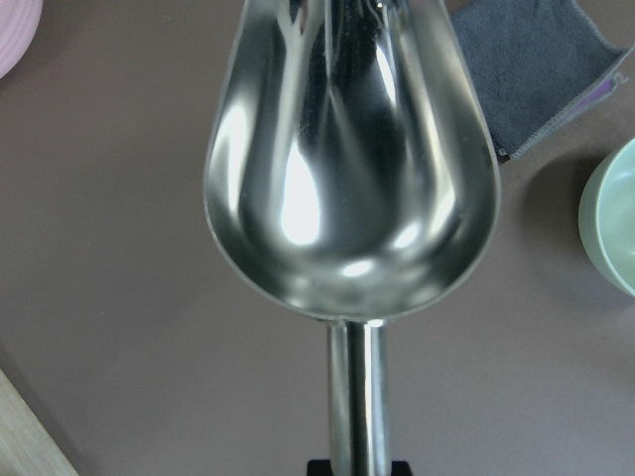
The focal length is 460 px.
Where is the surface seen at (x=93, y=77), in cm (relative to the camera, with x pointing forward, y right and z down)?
(35.7, -17.5, -12.4)

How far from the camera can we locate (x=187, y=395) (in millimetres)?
360

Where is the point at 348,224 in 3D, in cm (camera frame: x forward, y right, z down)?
(14.0, 0.9, -0.4)

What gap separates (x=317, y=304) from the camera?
13.4 centimetres

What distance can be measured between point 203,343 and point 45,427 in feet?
0.456

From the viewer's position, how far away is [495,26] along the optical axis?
0.359m

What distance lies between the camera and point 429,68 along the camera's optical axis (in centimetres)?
15.3

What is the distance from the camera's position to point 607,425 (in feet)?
1.223

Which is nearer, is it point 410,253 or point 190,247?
point 410,253

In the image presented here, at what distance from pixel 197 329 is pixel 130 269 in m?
0.071

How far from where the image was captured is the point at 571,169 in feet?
1.215

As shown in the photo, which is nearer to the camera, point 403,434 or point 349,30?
point 349,30

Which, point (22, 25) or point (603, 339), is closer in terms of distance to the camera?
point (22, 25)

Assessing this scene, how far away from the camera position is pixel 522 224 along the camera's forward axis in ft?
1.212

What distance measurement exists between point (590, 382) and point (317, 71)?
0.358m

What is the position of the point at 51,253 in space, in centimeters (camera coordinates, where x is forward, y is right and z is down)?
(35.6, -20.8, 1.3)

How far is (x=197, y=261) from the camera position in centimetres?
36.0

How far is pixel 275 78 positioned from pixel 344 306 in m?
0.079

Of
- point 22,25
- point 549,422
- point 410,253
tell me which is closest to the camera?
point 410,253

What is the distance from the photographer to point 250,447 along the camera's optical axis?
1.187 ft

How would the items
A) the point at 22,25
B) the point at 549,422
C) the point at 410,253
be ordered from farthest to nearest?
the point at 549,422, the point at 22,25, the point at 410,253

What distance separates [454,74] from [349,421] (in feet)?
0.406

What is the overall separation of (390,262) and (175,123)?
10.93 inches
